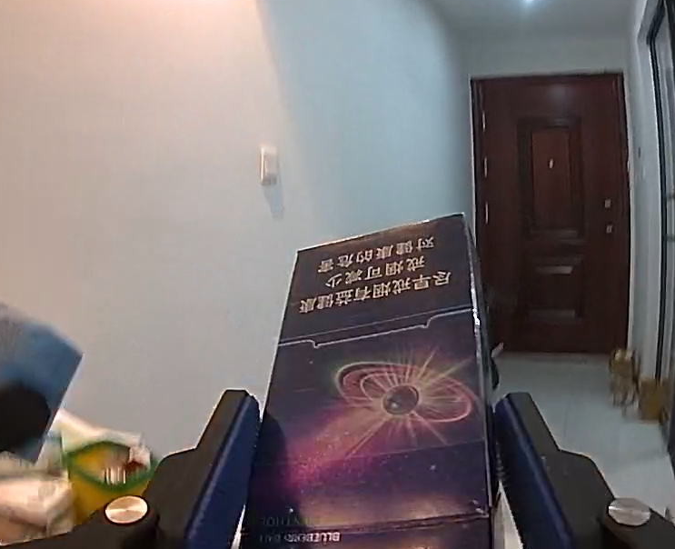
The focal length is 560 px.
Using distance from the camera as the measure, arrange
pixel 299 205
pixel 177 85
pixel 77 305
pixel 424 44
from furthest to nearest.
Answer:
1. pixel 424 44
2. pixel 299 205
3. pixel 177 85
4. pixel 77 305

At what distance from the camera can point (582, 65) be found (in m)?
3.708

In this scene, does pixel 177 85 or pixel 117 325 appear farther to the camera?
pixel 177 85

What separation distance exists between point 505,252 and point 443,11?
186.7 cm

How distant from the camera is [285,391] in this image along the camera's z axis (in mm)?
125

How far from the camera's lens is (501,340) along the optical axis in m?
4.225

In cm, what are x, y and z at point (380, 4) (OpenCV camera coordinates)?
(18.5, -124.1, 236.4)

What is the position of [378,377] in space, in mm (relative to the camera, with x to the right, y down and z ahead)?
(9, 22, 118)

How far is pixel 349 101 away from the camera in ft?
6.811

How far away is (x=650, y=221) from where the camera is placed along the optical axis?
306.2 centimetres

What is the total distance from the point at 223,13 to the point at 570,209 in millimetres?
3302

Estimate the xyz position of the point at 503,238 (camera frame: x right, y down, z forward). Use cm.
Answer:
(127.3, -27.3, 415.8)

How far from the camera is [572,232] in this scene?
392.9cm

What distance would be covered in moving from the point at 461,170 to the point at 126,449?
11.364 feet

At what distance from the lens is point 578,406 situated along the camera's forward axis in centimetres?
302.2

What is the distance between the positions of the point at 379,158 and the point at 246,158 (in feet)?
3.299

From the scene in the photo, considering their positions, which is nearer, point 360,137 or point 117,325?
point 117,325

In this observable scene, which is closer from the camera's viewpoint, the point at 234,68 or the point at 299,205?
the point at 234,68

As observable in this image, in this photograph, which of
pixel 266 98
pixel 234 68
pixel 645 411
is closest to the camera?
pixel 234 68

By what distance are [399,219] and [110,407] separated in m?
1.844

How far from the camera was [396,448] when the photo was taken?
0.343 feet

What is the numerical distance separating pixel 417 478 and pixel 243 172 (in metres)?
1.438

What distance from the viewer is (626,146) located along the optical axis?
3676 mm
